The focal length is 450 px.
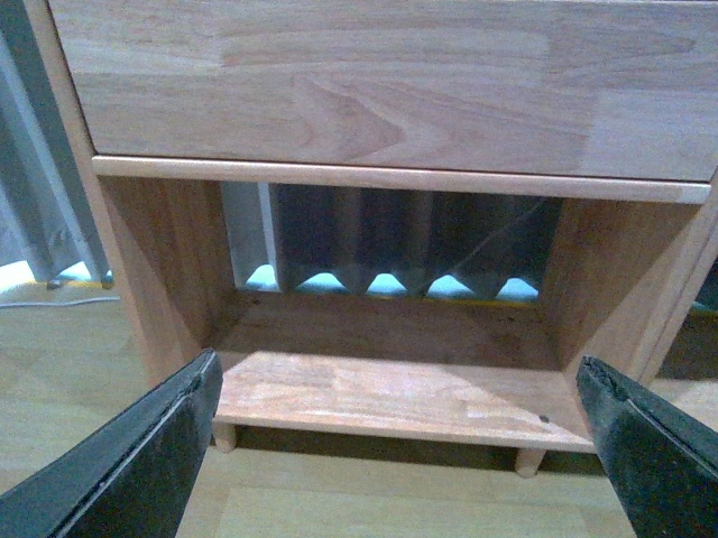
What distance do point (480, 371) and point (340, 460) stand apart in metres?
0.253

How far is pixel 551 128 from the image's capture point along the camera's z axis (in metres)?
0.336

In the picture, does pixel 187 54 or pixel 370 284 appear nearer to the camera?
pixel 187 54

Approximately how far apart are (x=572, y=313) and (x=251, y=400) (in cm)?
45.6

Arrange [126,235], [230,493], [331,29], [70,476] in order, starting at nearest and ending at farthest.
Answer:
[70,476], [331,29], [126,235], [230,493]

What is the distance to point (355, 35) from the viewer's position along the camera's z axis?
0.314 metres

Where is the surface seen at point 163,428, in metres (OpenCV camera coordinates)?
(-0.034, 0.026, 0.076)

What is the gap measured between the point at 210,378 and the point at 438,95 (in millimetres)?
296

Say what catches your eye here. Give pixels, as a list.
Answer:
- pale floor (79, 371)

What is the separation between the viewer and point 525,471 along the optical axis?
0.645 meters

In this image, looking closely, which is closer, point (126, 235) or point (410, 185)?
point (410, 185)

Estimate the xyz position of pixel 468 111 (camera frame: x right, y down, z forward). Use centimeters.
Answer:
(8.2, -12.3, 33.4)

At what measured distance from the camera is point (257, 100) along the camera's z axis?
344 mm

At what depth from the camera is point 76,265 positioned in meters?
1.025

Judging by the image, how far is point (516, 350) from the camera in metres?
0.706

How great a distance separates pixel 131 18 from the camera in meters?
0.321

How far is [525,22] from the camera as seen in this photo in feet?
0.984

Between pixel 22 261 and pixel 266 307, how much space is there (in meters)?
0.661
